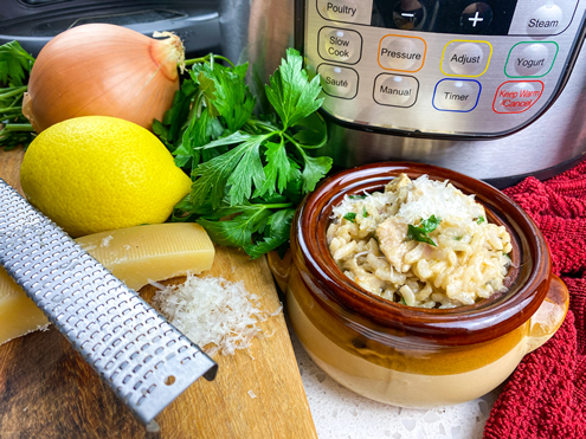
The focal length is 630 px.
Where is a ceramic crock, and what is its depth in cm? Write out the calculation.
Pixel: (416, 334)
Endpoints: (278, 282), (558, 327)
Apparent size = √((558 − 278)² + (327 − 282)²) = 284 px
Physical size ≈ 13.1 cm
Depth = focal length × physical size / apparent size = 630 × 13.1 / 284 = 29.1 cm
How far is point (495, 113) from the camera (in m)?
0.343
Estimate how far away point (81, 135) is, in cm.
35.1
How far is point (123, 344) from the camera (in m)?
0.271
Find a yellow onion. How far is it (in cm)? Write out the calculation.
Pixel: (103, 76)
Endpoints: (29, 88), (182, 62)
Apparent size = √((182 − 29)² + (88 − 62)²) = 155 px
Physical size ≈ 9.8 cm
Depth = focal length × physical size / apparent size = 630 × 9.8 / 155 = 39.8 cm
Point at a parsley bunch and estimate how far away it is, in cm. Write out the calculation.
Pixel: (245, 150)
Endpoints: (245, 65), (252, 257)
Apparent size = √((252 − 245)² + (257 − 65)²) = 192 px
Physical size ≈ 10.8 cm
Depth = focal length × physical size / apparent size = 630 × 10.8 / 192 = 35.4 cm
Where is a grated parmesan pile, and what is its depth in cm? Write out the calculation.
Pixel: (213, 312)
Endpoints: (155, 295), (271, 334)
Apparent size = √((271 − 155)² + (334 − 295)²) = 122 px
Physical size ≈ 6.3 cm
Depth = focal length × physical size / apparent size = 630 × 6.3 / 122 = 32.5 cm
